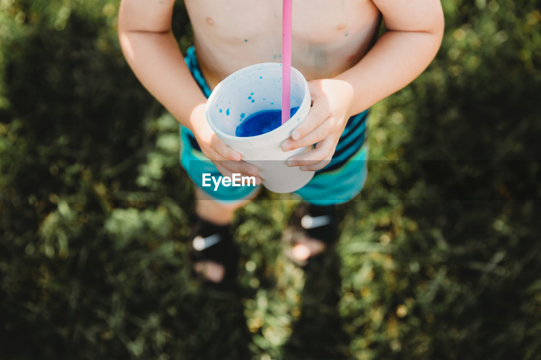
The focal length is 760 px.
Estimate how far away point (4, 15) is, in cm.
122.5
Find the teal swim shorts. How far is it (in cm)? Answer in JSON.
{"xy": [315, 190], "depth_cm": 91.7}
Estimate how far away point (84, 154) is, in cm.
117.1
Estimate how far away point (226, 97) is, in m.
0.673
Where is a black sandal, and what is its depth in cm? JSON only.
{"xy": [214, 252], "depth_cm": 108.7}
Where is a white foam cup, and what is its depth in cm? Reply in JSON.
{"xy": [254, 100], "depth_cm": 69.2}
